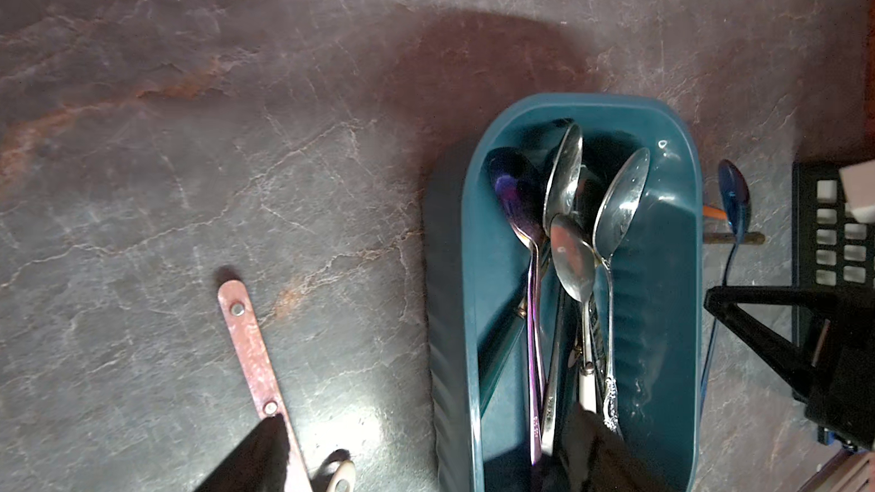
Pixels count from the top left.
In this image, the pink handle seen at (256, 350) sits on the gripper's left.
The forward offset of the pink handle seen at (256, 350) from the gripper's fingertips along the approach axis is 6.4 centimeters.
